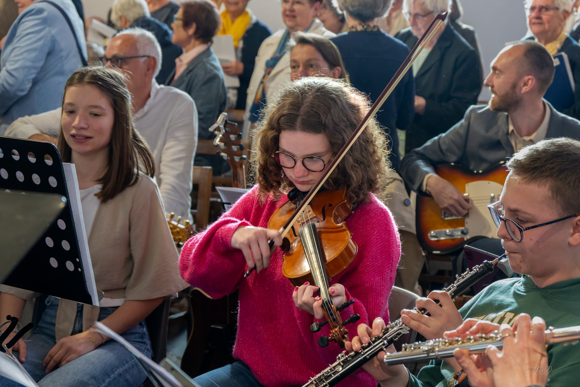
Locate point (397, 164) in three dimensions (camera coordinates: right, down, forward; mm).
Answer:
(621, -166, 3010)

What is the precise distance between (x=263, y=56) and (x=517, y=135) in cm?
192

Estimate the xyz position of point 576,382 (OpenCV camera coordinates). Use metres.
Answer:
(0.51, 0.34, 0.93)

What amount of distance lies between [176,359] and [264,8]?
8.71ft

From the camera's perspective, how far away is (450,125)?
2900 mm

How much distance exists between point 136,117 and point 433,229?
1.74 meters

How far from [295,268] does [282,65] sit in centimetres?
246

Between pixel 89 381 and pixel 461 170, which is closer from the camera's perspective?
pixel 89 381

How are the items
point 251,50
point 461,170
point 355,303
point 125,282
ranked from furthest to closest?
point 251,50
point 461,170
point 125,282
point 355,303

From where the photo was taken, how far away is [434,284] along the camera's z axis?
3.05 metres

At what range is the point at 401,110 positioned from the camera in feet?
9.78

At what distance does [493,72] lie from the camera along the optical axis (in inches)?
106

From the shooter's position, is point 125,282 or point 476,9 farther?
point 476,9

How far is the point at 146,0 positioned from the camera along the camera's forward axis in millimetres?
4379

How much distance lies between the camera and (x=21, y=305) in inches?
65.0

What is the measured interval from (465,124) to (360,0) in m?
0.93

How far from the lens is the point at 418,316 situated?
3.67 ft

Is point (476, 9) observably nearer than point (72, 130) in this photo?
No

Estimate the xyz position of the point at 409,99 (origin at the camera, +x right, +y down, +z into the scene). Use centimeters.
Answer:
(68, -54, 298)

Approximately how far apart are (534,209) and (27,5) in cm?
400

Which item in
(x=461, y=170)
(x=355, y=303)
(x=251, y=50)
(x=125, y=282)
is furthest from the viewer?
(x=251, y=50)

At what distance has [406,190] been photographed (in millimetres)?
2953

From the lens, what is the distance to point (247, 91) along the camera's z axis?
12.8 feet
